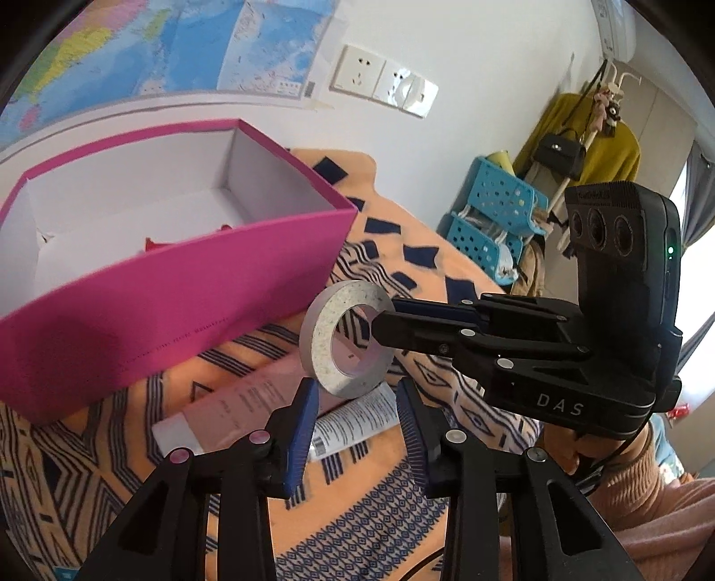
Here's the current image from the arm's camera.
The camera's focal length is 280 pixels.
Estimate the distance that separates the spot at pixel x=223, y=467 and the spot at pixel x=204, y=471. Measure in cm. Digits only.
Answer: 0.6
camera distance: the spot at pixel x=335, y=199 less than the spot at pixel x=376, y=141? Yes or no?
Answer: yes
Q: distance between the spot at pixel x=335, y=199 and the spot at pixel x=329, y=169? Measure in cm. Digits only.
Answer: 27.3
What depth does the camera see the spot at pixel x=329, y=169 at? Measure in cm. Digits only.
Answer: 42.0
What's the straight distance from the spot at pixel x=376, y=141 over to the spot at pixel x=349, y=420? Measure in cm. Digits only.
Answer: 50.6
Is the distance from the camera to the spot at pixel x=223, y=467 greater than the distance to the spot at pixel x=349, y=420? Yes or no?
Answer: no
How far is the spot at pixel x=429, y=115 from where the picture was taken? Measure in cm. Digits only.
Answer: 47.3
How far from the camera would you say the spot at pixel x=204, y=471 is? Measure in cm. Digits only.
Answer: 6.3
